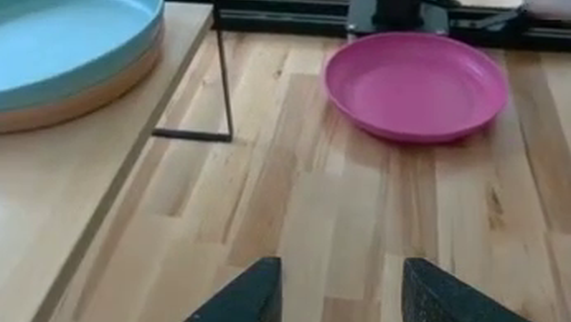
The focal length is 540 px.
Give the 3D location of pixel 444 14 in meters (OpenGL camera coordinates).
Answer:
(0.207, 0.191, -0.698)

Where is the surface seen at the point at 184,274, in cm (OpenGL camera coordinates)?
(-8.2, -9.2, -43.1)

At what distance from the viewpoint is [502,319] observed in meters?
0.075

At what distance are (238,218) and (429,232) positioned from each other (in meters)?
0.167

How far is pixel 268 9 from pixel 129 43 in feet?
1.432

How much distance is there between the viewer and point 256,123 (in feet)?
1.894

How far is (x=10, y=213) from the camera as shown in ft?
0.927

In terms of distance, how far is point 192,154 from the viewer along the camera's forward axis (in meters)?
0.543

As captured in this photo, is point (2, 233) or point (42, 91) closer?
point (2, 233)

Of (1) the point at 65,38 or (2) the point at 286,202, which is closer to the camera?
(1) the point at 65,38

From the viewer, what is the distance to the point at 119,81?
34.6cm

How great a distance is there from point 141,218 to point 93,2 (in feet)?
0.603

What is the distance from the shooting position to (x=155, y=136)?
56.6cm

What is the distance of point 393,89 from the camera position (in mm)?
606

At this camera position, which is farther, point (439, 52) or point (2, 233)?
point (439, 52)

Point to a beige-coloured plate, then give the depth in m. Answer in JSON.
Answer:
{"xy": [53, 114], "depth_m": 0.329}

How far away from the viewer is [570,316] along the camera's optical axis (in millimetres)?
387

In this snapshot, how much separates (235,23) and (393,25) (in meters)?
0.210
